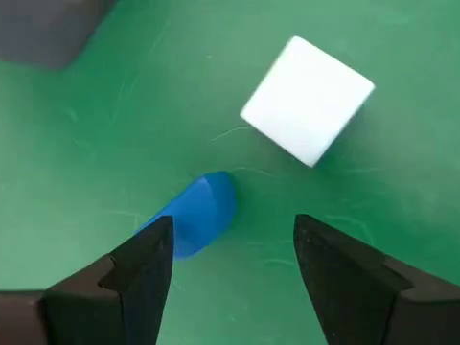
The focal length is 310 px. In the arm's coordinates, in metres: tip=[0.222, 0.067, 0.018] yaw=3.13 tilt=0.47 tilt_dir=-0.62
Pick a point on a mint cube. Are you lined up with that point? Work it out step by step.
Mint cube: at (307, 99)
Where the gripper would land: (251, 211)
Offset right in the image ~ 0.023 m
Offset up in the image ~ 0.043 m
Image right, in the arm's axes = (cos(yaw), sin(yaw)) = (cos(3.13), sin(3.13)) = (-1.000, 0.012)
Image up, in the arm's axes = (-sin(yaw), cos(yaw)) = (-0.012, -1.000)
Move = offset right * image right + offset up * image up = 0.023 * (-1.000, 0.012) + 0.043 * (-0.012, -1.000) = (-0.024, -0.043) m
Goal = tip + move = (0.222, 0.067) + (-0.024, -0.043) = (0.198, 0.024) m
Distance to move = sqrt((-0.024)**2 + (-0.043)**2) = 0.049 m
Lined up (within 0.02 m)? 0.049 >= 0.02, so no
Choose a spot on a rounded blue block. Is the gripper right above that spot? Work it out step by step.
Rounded blue block: at (195, 213)
Where the gripper would land: (251, 211)
Offset right in the image ~ -0.017 m
Offset up in the image ~ 0.003 m
Image right, in the arm's axes = (cos(yaw), sin(yaw)) = (cos(3.13), sin(3.13)) = (-1.000, 0.012)
Image up, in the arm's axes = (-sin(yaw), cos(yaw)) = (-0.012, -1.000)
Move = offset right * image right + offset up * image up = -0.017 * (-1.000, 0.012) + 0.003 * (-0.012, -1.000) = (0.017, -0.003) m
Goal = tip + move = (0.222, 0.067) + (0.017, -0.003) = (0.239, 0.064) m
Distance to move = sqrt(0.017**2 + (-0.003)**2) = 0.017 m
Lined up (within 0.02 m)? 0.017 < 0.02, so yes
